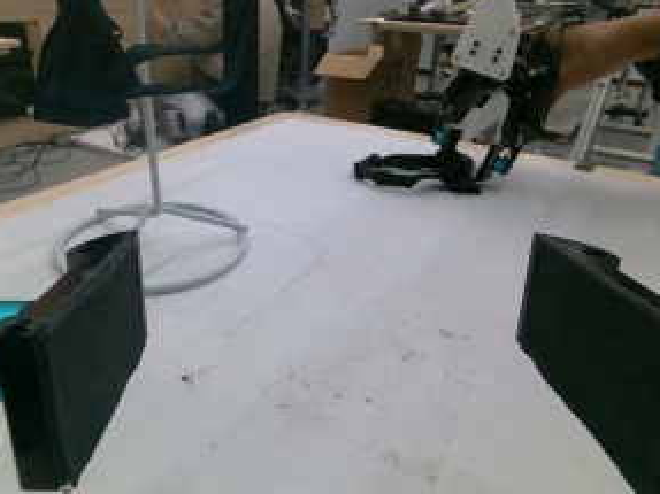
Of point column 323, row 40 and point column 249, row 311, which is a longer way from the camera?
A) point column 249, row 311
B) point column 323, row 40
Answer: B) point column 323, row 40
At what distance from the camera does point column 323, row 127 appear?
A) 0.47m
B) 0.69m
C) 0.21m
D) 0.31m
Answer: B) 0.69m
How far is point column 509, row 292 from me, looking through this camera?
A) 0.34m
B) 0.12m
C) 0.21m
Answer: A) 0.34m
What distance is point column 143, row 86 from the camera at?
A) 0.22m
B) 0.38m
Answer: A) 0.22m
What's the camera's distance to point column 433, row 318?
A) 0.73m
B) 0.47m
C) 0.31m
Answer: C) 0.31m
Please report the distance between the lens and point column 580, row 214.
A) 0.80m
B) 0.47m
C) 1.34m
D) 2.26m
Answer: B) 0.47m
